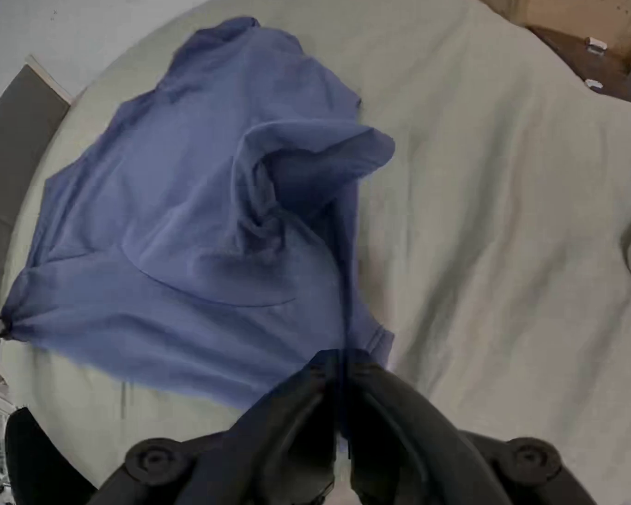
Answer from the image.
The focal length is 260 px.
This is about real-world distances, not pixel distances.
Measured point to point, the spot at pixel <228, 368> and the spot at pixel <163, 303> are 8.2 cm apart.
In the real scene, the spot at pixel <294, 358> and the spot at pixel <214, 32> are separated by 39.4 cm, point to point.
Looking through the camera, the spot at pixel <214, 32> is about 25.4 cm away.
The estimated distance from the spot at pixel <488, 43> to the spot at pixel <274, 202> is 31.3 cm.
